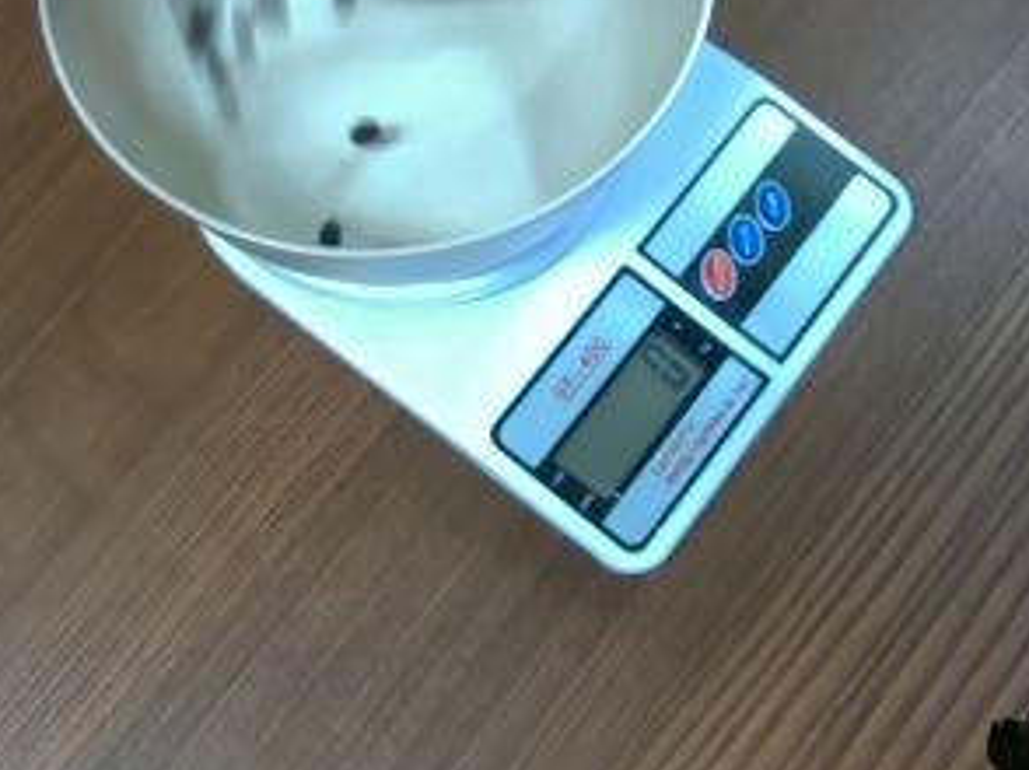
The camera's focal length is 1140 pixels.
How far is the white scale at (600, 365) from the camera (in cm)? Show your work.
Real size ≈ 15.0 cm
Opposite edges: (424, 419), (715, 47)
Size in the image = √((715 − 424)² + (419 − 47)²) = 472 px
Distance = focal length × real size / size in the image = 1140 × 15.0 / 472 = 36.2 cm
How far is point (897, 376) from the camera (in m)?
0.356
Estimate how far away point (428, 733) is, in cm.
32.9
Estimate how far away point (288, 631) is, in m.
0.338
